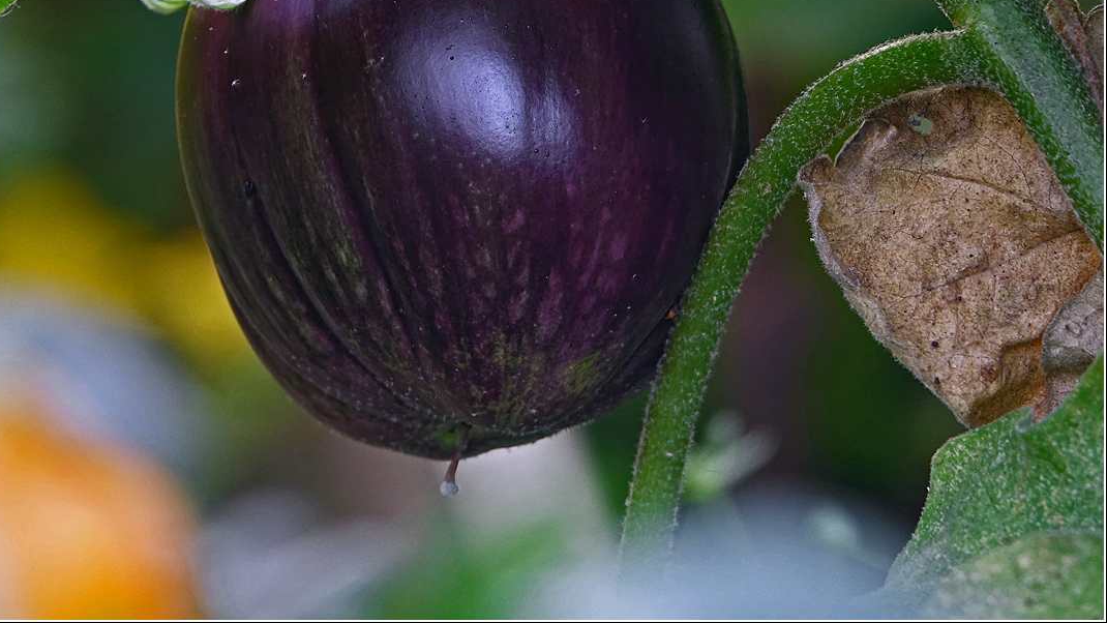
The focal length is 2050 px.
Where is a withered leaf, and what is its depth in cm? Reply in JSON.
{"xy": [958, 250], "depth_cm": 33.9}
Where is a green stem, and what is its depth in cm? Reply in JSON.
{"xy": [741, 247], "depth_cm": 34.6}
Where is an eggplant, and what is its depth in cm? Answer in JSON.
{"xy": [464, 155], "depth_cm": 33.6}
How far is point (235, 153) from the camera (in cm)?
35.2
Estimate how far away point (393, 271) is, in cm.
34.6
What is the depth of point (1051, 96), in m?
0.313
